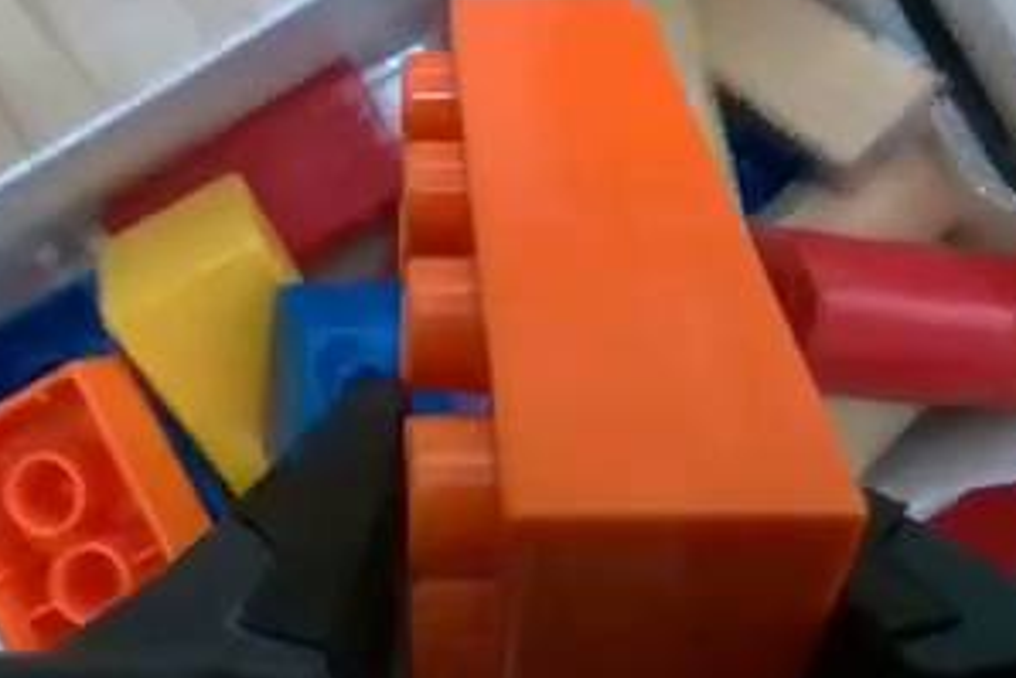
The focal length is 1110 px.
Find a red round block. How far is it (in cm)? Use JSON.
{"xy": [932, 325], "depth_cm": 19.2}
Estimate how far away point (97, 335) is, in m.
0.20
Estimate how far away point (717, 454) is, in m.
0.07
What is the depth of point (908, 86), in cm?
20.5
